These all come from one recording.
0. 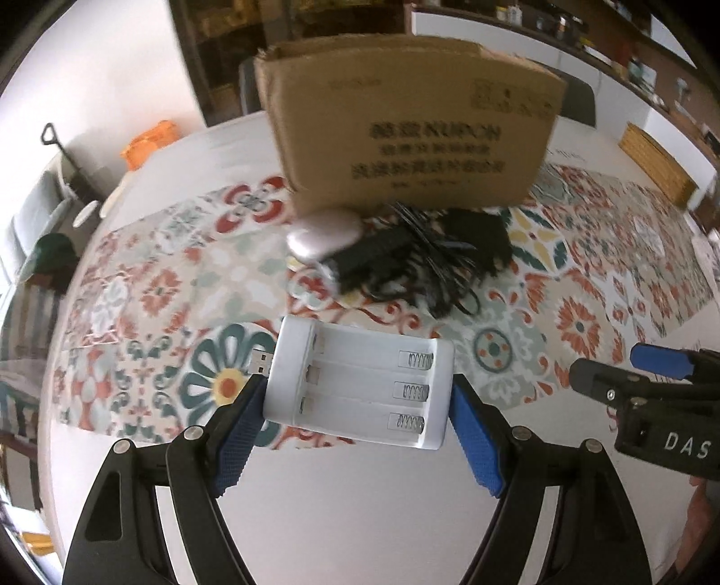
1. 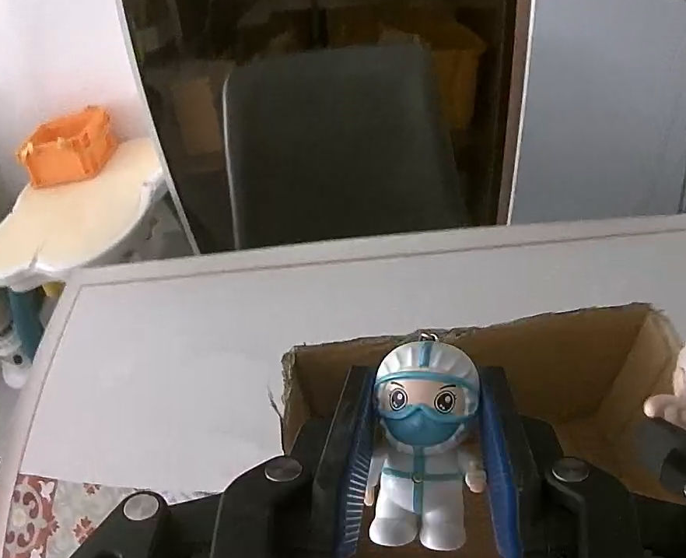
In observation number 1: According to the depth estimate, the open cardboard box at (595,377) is 305 millimetres from the camera.
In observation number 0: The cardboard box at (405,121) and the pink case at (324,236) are 103 millimetres apart.
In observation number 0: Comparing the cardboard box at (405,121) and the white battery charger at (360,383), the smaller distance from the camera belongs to the white battery charger.
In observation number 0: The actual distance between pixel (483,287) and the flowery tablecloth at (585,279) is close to 120 millimetres.
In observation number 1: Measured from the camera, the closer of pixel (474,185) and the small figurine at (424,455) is the small figurine at (424,455).
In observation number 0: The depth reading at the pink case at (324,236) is 197 millimetres.
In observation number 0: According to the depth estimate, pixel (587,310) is 180 millimetres from the camera.
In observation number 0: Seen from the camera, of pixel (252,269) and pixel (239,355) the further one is pixel (252,269).
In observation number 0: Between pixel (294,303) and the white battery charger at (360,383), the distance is 110 millimetres.
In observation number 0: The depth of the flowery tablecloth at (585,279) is 196 millimetres.
